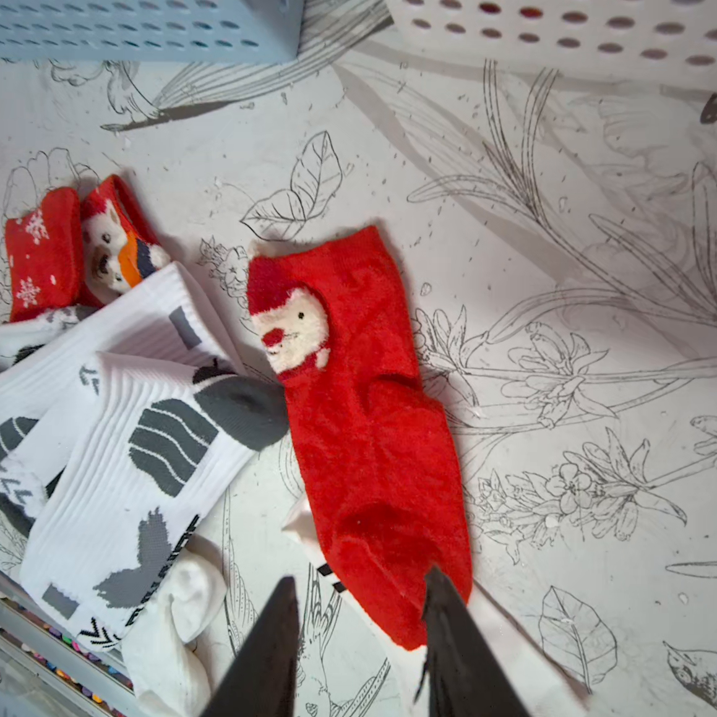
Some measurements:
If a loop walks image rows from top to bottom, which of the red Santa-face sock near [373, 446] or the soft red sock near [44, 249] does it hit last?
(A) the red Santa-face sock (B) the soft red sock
(A)
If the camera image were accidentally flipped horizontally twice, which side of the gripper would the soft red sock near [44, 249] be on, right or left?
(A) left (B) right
(A)
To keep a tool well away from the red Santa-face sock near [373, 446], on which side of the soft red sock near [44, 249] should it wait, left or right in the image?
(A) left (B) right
(A)
